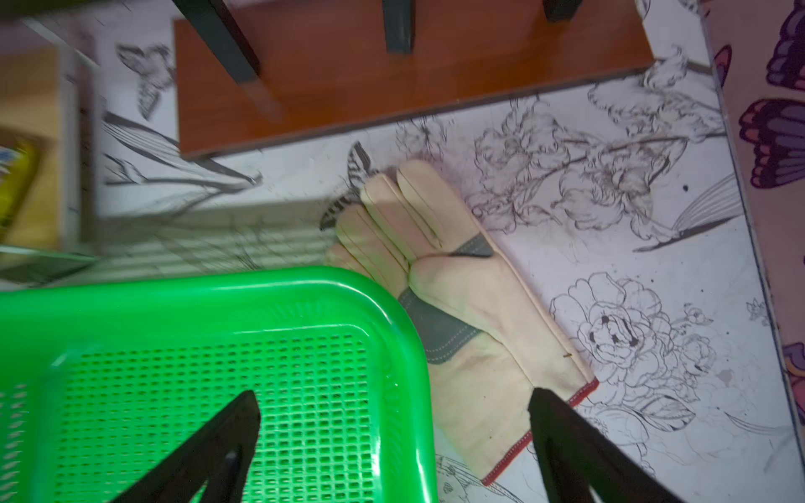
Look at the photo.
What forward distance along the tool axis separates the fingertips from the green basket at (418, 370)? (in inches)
2.0 in

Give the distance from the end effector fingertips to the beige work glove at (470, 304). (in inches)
6.3 in

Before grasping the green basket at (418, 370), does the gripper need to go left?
No

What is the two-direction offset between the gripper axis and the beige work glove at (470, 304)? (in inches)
Right 2.5 in / down 2.4 in

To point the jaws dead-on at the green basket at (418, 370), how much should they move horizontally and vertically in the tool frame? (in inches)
Right 0.5 in / down 1.6 in

